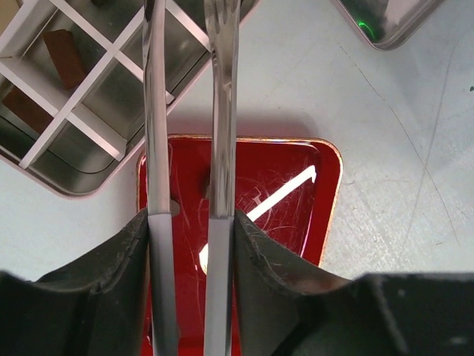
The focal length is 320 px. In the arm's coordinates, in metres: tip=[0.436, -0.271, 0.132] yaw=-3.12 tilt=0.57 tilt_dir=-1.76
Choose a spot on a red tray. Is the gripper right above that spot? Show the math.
Red tray: pixel (273, 158)
Going straight down, the gripper lands at: (174, 152)
Offset right in the image ~ 0.083 m
Offset up in the image ~ -0.009 m
Image right, in the arm's axes = (cos(yaw), sin(yaw)) = (cos(-3.12), sin(-3.12)) = (-1.000, -0.022)
Image up, in the arm's axes = (-sin(yaw), cos(yaw)) = (0.022, -1.000)
Move = offset right * image right + offset up * image up = 0.083 * (-1.000, -0.022) + (-0.009) * (0.022, -1.000) = (-0.083, 0.007) m
Goal = tip + move = (0.436, -0.271) + (-0.083, 0.007) = (0.353, -0.264) m
Length of the move = sqrt((-0.083)**2 + 0.007**2) = 0.083 m
Lined up (within 0.02 m)? 0.083 >= 0.02, so no
